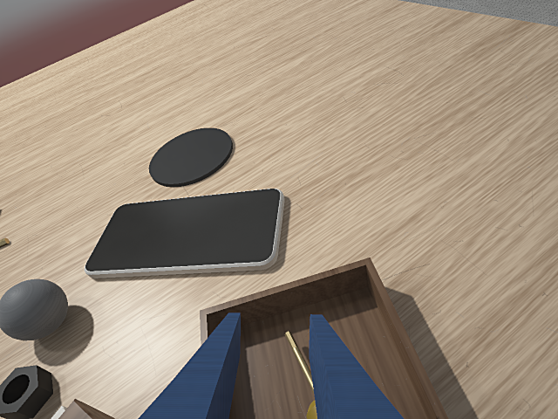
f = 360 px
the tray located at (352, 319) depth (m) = 0.20
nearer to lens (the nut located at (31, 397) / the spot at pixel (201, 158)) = nut located at (31, 397)
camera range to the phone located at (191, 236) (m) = 0.27
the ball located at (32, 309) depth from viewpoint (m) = 0.23
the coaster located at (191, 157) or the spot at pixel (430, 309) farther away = coaster located at (191, 157)
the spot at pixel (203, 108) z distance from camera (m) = 0.42
